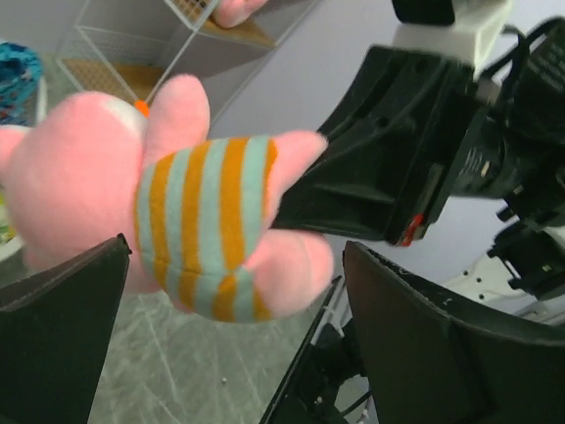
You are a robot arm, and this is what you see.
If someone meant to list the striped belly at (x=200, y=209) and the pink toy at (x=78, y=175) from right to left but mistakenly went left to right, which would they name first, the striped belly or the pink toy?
the pink toy
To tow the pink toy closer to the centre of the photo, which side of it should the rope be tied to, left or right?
right
